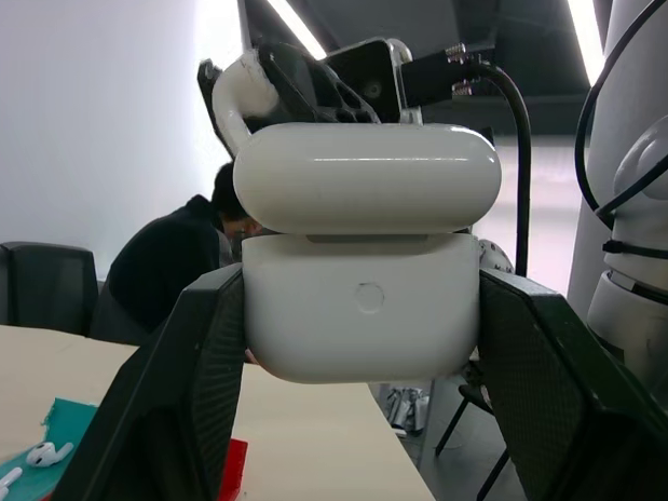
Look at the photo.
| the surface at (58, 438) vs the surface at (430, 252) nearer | surface at (430, 252) |
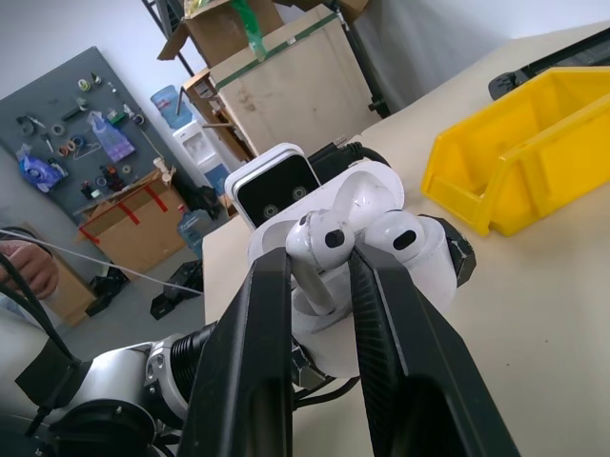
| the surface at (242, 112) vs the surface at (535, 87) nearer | surface at (535, 87) |
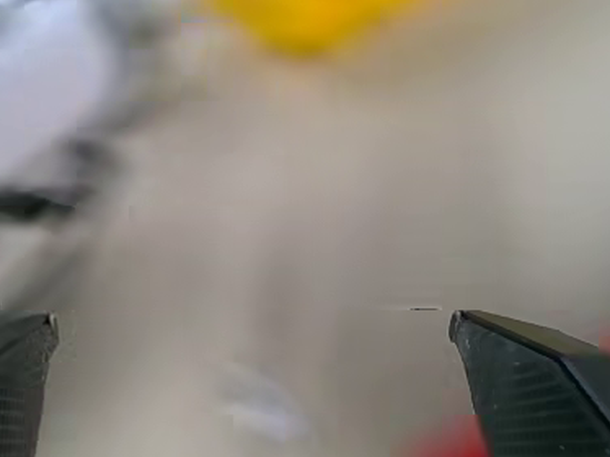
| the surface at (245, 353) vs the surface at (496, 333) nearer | surface at (496, 333) |
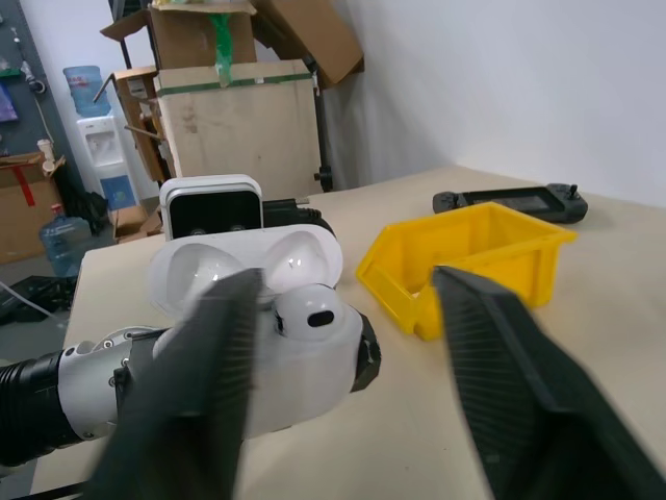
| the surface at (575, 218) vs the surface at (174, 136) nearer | surface at (575, 218) |
